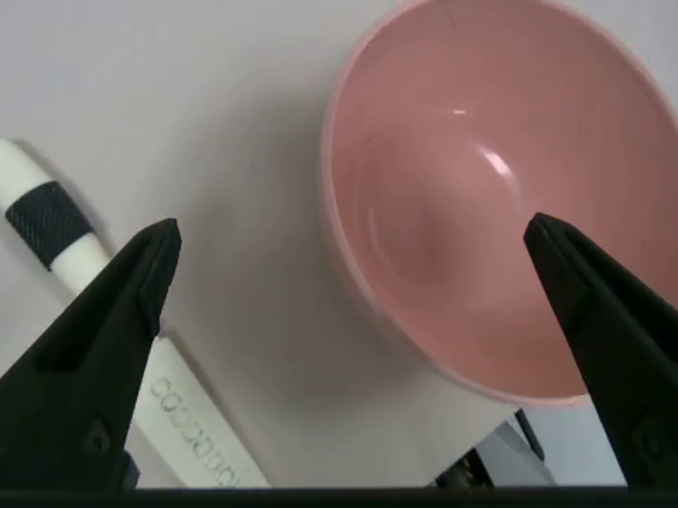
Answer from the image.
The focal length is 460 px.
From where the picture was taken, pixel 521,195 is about 9.3 inches away.
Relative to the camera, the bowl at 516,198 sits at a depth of 9.3 inches.
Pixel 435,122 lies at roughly 8.9 inches from the camera.
